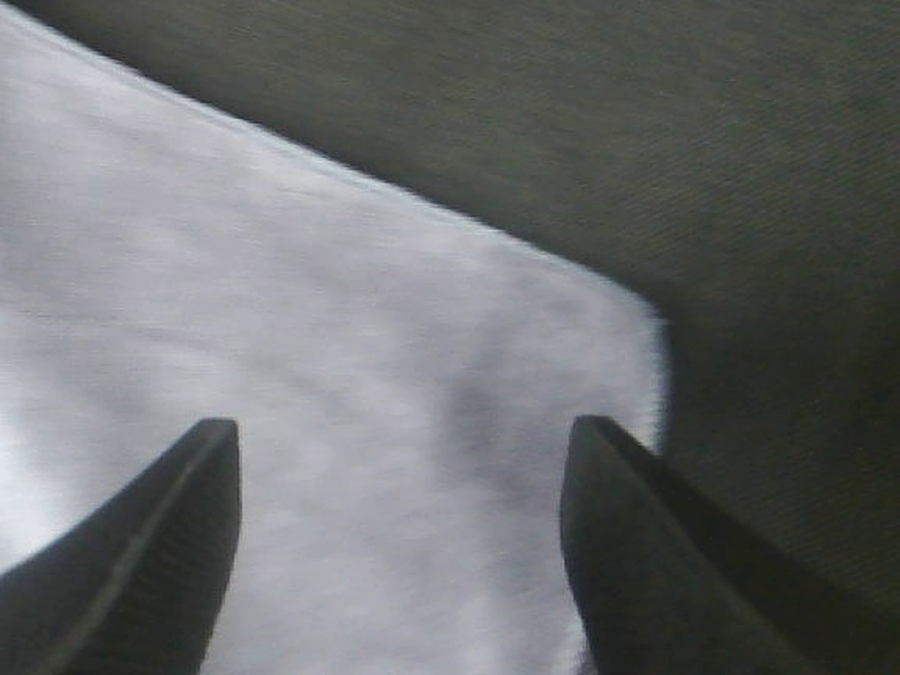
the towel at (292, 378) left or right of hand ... left
